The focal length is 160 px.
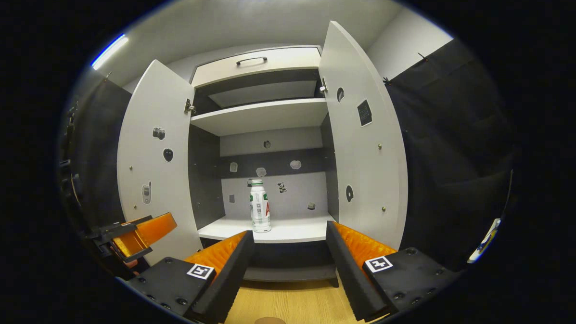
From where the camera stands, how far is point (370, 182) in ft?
0.756

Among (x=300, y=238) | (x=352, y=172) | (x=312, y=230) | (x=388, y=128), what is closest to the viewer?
(x=388, y=128)

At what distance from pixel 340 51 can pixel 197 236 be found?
2.437 feet

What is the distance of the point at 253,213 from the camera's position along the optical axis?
515 millimetres

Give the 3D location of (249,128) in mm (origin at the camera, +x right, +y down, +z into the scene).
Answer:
(-173, -168, 656)

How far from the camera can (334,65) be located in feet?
0.978

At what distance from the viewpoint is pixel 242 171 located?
765mm

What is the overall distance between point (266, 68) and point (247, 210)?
736 mm

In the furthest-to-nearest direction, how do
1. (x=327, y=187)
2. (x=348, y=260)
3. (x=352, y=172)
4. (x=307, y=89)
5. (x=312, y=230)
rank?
(x=327, y=187), (x=307, y=89), (x=312, y=230), (x=352, y=172), (x=348, y=260)

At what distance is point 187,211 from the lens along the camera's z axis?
40.1cm

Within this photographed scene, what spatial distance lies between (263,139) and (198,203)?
1.552ft

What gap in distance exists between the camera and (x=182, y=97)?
0.376 m

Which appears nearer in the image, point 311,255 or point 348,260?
point 348,260

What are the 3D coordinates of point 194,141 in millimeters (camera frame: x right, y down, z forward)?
(-345, -86, 491)

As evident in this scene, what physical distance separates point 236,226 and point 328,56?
2.441ft

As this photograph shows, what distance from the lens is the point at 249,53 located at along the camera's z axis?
17.96 inches

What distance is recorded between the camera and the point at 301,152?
0.768m

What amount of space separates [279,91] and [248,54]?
0.773 feet

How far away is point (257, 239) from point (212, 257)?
40.5cm

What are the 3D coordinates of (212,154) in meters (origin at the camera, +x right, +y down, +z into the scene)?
(-0.352, -0.039, 0.661)

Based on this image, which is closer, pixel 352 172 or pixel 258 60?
pixel 352 172

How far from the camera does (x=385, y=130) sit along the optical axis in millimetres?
173

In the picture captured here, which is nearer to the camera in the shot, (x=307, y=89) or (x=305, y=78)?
(x=305, y=78)
